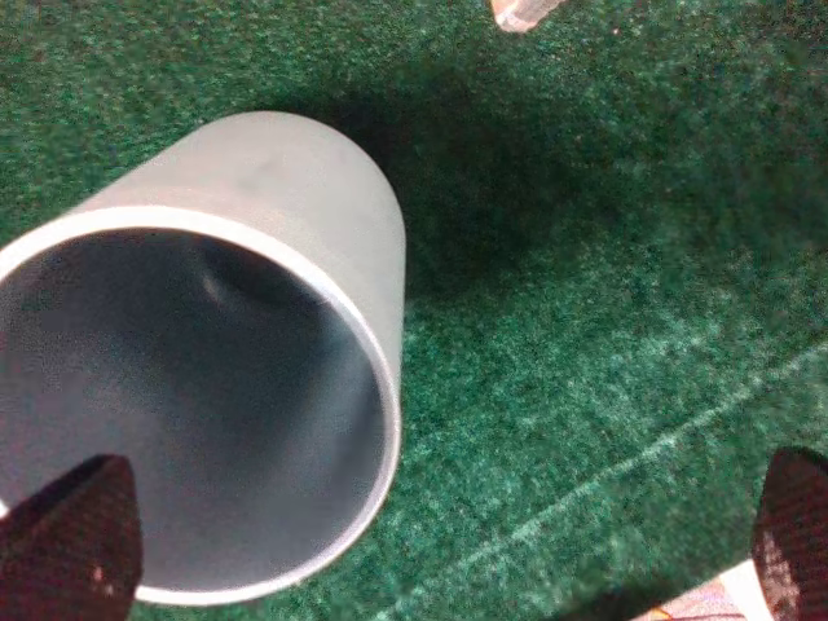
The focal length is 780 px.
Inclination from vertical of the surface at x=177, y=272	6 degrees
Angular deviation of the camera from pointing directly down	23 degrees
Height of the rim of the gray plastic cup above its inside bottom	10.1 cm
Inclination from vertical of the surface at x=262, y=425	3 degrees
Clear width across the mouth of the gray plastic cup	6.7 cm
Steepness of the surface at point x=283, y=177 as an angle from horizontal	89 degrees
